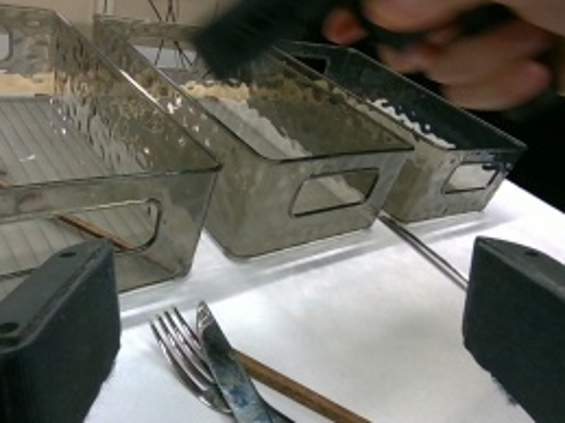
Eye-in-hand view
Query: Quick one: the spot at 138,227 or the spot at 149,90, which is farther out from the camera?
Result: the spot at 149,90
Query: Quick one: the spot at 481,336 or the spot at 254,44, which is farther out from the camera?
Result: the spot at 254,44
Query: Quick one: the spot at 90,112 or the spot at 476,177, which is farther out from the camera?
Result: the spot at 476,177
Query: From where this photo was taken, how far away is the spot at 267,323 in centimetres?
Result: 27.0 centimetres
Query: How far is the spot at 149,90 located from the spot at 138,227 in centimetres?
Result: 11.3 centimetres
